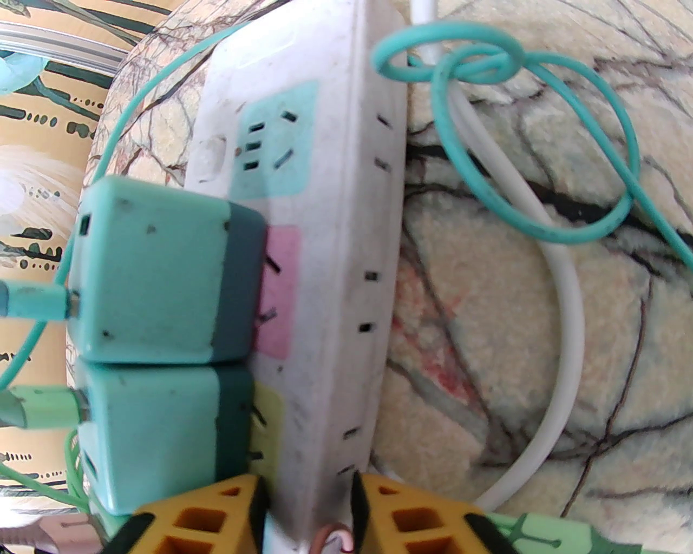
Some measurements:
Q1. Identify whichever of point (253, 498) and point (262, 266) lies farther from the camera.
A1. point (262, 266)

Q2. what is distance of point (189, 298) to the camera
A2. about 8 cm

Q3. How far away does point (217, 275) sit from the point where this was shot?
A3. about 8 cm

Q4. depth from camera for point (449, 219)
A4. about 10 cm

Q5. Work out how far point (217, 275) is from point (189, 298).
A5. about 1 cm

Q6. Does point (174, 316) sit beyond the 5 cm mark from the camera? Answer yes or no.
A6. yes

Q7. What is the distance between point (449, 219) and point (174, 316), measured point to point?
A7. about 8 cm

